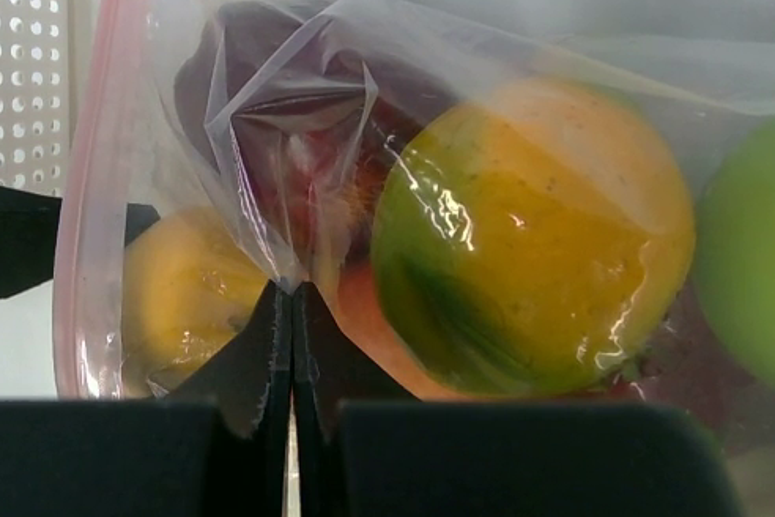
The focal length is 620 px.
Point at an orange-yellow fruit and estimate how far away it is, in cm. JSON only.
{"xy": [536, 234], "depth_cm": 11.6}
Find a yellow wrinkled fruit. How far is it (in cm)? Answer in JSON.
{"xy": [192, 286], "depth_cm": 17.8}
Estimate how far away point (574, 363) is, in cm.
11.5
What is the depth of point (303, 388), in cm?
8.3
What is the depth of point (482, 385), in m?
0.126
